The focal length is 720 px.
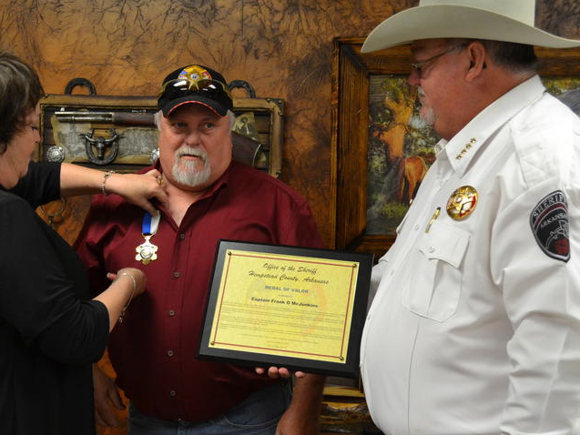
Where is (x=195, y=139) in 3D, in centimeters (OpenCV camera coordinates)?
(-27, -22, 202)

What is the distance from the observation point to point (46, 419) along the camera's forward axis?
5.27 ft

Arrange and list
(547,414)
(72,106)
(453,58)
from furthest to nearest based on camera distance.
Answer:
1. (72,106)
2. (453,58)
3. (547,414)

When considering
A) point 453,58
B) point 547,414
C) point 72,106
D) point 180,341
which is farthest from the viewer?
point 72,106

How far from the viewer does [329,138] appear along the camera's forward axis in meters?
2.68

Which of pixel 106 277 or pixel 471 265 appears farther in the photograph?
pixel 106 277

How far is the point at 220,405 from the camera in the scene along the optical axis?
1.97m

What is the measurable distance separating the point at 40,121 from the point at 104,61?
12.8 inches

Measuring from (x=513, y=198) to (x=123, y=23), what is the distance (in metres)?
1.75

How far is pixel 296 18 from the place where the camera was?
263 cm

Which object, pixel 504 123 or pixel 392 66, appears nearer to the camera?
pixel 504 123

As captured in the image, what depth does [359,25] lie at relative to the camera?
2621mm

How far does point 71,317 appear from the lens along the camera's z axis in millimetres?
1524

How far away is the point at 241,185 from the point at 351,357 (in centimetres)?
61

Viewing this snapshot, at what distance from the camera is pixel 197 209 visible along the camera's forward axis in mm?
2028

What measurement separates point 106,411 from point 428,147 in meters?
1.45

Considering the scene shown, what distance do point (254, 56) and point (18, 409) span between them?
1.56 meters

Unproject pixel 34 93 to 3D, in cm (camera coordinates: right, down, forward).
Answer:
(-58, -28, 160)

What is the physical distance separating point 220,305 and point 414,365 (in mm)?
566

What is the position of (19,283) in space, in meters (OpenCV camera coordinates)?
(-0.56, 0.14, 1.44)

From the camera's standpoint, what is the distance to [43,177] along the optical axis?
6.85ft

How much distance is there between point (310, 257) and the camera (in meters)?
1.88

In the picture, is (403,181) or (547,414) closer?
(547,414)
